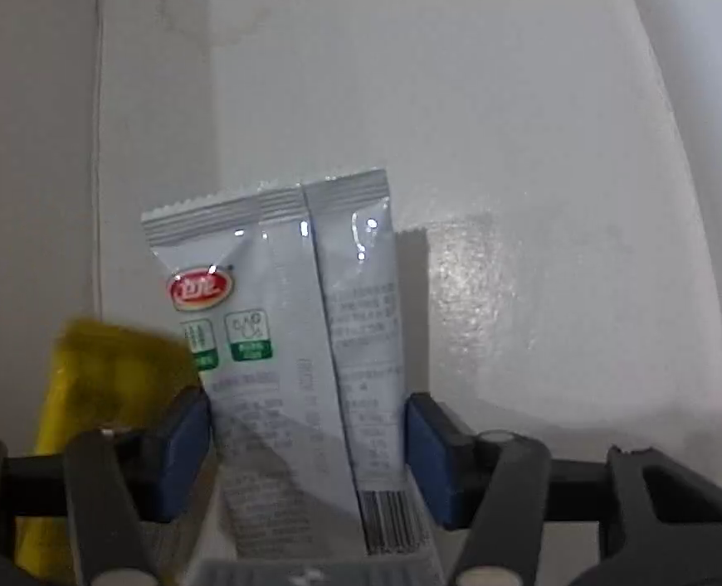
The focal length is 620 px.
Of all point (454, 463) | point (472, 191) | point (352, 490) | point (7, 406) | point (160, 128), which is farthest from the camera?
point (160, 128)

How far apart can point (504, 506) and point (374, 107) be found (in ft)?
0.500

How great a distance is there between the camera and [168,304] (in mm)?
207

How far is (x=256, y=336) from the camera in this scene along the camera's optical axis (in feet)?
0.455

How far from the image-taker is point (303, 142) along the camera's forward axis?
0.204 m

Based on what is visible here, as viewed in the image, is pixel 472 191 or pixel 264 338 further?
pixel 472 191

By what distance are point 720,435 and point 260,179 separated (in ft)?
0.556

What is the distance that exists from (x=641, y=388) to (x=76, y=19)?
0.806 feet

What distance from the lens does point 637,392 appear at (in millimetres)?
169

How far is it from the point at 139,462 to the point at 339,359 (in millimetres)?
53

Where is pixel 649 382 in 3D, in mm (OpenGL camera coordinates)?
(85, -27, -168)

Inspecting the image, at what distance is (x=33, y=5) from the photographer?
7.39 inches

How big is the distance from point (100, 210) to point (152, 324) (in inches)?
2.02

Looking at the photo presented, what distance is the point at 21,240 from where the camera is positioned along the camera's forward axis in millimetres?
176

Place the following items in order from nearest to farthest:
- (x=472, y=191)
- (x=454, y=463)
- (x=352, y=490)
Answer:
(x=454, y=463)
(x=352, y=490)
(x=472, y=191)

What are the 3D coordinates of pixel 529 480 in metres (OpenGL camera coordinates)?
(0.024, -0.027, -0.084)

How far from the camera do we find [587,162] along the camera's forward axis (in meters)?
0.181

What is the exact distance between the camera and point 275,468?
139 mm

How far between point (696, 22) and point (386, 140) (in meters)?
0.104

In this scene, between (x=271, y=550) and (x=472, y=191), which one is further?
(x=472, y=191)

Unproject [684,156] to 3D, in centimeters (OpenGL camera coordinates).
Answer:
(10.2, 4.1, -17.3)

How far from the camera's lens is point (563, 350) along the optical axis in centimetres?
17.6
